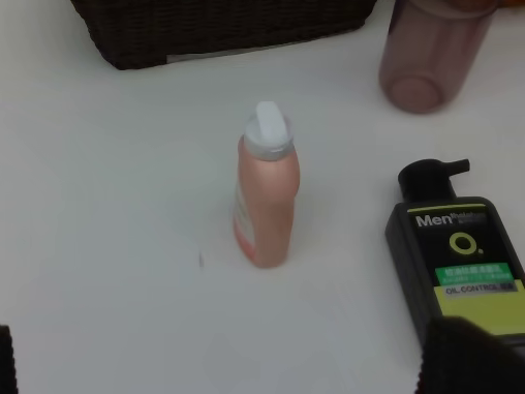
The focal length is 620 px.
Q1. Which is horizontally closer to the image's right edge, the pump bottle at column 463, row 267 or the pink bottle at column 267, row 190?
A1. the pump bottle

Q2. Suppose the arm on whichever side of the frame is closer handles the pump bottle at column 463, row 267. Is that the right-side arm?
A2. yes

